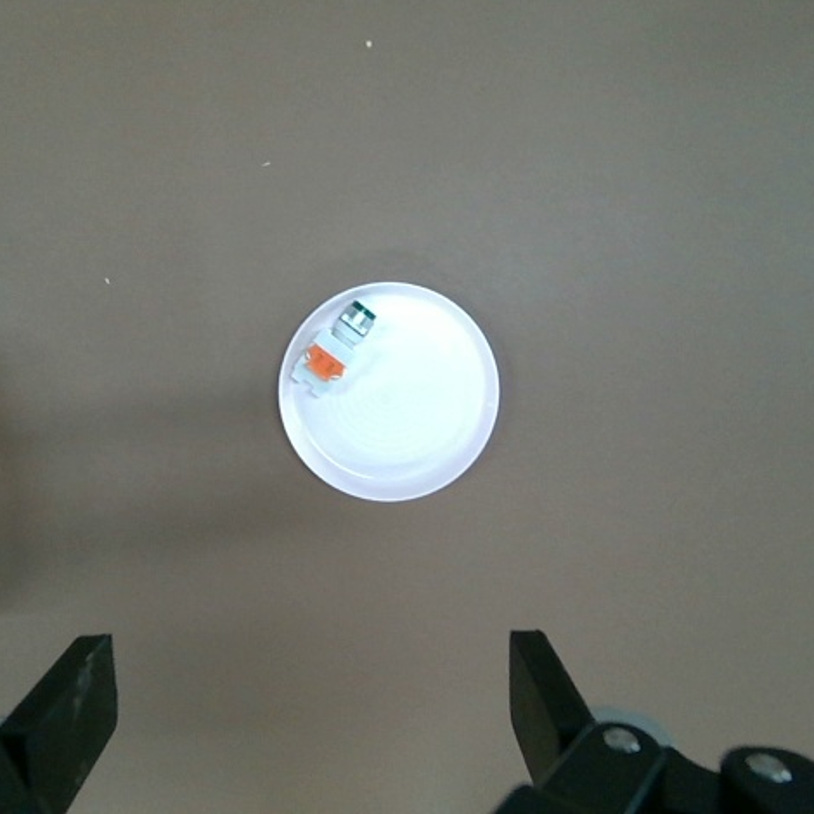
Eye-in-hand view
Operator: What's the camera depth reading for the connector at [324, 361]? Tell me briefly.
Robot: 54.7 cm, roughly.
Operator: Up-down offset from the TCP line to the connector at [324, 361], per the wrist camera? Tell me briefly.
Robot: Estimate: 4.7 cm up.
